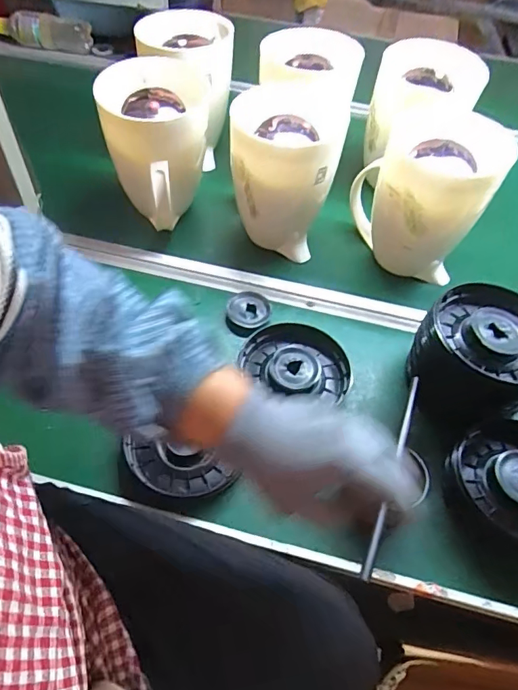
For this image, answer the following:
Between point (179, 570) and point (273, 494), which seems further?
point (179, 570)

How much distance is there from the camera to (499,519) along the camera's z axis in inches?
19.22

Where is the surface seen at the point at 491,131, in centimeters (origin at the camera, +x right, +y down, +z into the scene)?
(27.7, -25.4, 59.9)

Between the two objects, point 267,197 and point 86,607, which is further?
point 267,197

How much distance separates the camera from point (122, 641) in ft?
1.08

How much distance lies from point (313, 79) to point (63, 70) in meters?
0.55

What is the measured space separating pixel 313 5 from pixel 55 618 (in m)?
2.25

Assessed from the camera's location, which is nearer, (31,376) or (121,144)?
(31,376)

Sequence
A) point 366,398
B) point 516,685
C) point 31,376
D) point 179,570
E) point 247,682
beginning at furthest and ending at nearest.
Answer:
1. point 516,685
2. point 366,398
3. point 179,570
4. point 247,682
5. point 31,376

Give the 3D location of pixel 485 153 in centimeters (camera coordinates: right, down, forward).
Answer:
(27.4, -23.2, 60.6)

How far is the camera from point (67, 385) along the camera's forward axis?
31.7cm

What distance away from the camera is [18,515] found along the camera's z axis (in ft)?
0.81

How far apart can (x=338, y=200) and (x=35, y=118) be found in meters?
0.64

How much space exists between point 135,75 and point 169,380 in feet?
1.61

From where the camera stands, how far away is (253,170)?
58.7 cm

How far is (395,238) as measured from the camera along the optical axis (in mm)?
678

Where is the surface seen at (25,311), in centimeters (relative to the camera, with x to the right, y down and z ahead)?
(-15.1, -2.1, 29.1)

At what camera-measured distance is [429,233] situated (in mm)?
645

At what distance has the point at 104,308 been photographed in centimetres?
30.5

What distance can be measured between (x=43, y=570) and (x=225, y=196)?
640mm

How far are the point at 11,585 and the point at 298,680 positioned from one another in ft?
0.82

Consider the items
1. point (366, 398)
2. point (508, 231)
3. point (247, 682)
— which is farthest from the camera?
point (508, 231)

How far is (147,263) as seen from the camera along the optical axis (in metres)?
0.67
